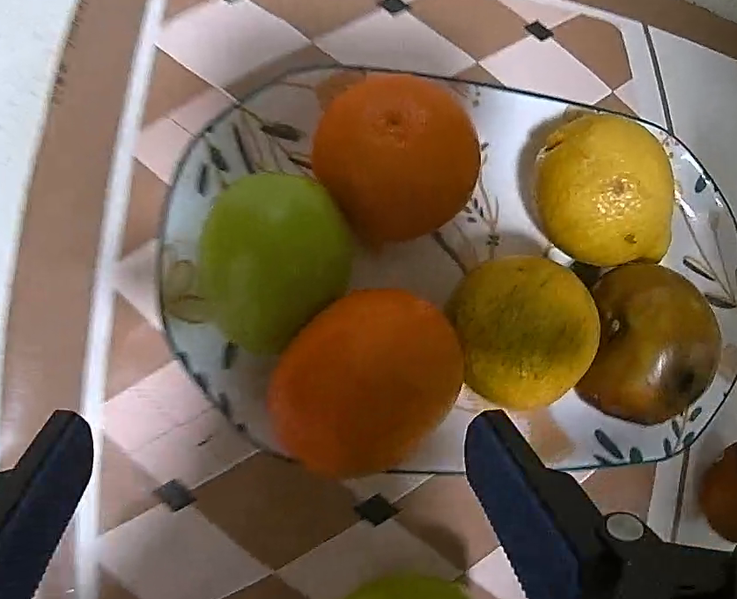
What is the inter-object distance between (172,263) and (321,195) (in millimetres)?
61

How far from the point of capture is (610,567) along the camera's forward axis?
73mm

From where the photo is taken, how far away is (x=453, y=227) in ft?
0.74

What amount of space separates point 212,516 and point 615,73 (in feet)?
0.99

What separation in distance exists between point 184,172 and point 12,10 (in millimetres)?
162

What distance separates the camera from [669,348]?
0.17 m

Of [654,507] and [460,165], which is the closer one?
[460,165]

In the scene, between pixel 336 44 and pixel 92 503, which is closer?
pixel 92 503

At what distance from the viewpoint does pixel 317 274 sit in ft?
0.55

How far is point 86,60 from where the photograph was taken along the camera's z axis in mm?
215

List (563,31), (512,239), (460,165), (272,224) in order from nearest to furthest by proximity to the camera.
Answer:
(272,224), (460,165), (512,239), (563,31)

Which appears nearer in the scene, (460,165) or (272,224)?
(272,224)

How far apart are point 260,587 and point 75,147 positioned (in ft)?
0.69

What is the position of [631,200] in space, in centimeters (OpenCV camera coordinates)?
(10.0, -3.5, 18.3)

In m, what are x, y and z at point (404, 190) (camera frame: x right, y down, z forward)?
(0.013, -0.036, 0.179)

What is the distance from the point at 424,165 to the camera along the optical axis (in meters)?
0.18

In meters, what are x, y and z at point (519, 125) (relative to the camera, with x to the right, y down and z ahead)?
(0.069, -0.075, 0.226)

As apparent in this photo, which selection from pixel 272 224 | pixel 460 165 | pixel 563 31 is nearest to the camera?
pixel 272 224

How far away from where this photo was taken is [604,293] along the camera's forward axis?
19.4cm

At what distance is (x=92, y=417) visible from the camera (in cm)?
19.7

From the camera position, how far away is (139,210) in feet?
0.69

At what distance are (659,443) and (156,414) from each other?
21.8cm

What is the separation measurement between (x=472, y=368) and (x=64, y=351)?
161 millimetres
